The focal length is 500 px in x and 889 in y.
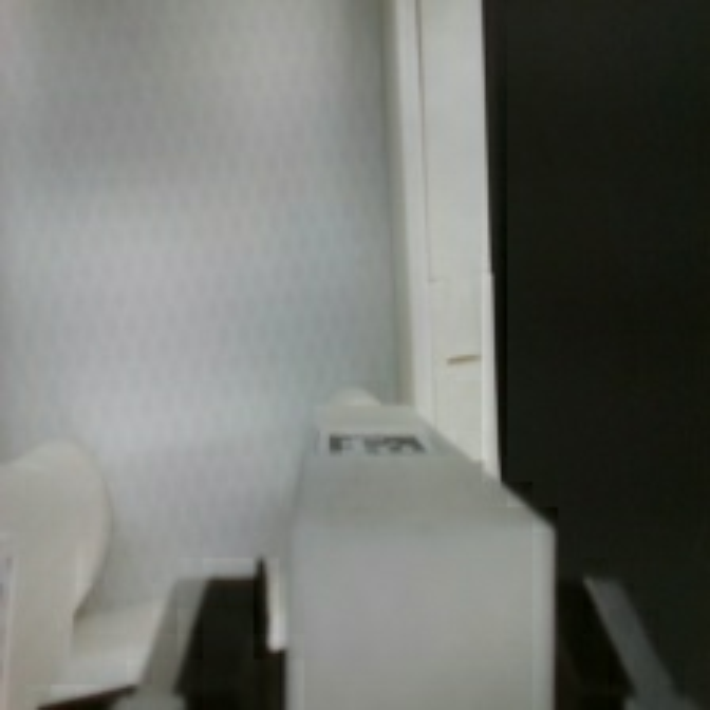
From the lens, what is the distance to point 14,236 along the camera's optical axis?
0.169 metres

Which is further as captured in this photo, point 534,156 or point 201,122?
point 534,156

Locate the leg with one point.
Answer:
(397, 556)

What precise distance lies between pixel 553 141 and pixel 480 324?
0.064 m

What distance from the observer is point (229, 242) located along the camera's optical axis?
179 millimetres

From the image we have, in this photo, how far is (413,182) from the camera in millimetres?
163

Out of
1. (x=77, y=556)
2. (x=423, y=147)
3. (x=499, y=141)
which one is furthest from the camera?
(x=499, y=141)

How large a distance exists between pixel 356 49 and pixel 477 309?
0.227 feet

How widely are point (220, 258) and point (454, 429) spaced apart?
0.291 feet

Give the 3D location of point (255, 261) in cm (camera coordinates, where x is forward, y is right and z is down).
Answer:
(18.0, -3.8, -1.8)

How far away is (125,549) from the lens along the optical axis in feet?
0.582

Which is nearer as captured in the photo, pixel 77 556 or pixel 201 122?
pixel 77 556

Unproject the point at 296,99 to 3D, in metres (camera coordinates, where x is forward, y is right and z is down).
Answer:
(0.180, -0.023, -0.050)

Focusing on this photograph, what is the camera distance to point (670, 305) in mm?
208

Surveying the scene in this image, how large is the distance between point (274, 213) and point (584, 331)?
126mm

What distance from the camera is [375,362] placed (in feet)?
0.614

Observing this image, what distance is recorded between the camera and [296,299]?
0.182m

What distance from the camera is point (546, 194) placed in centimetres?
19.8
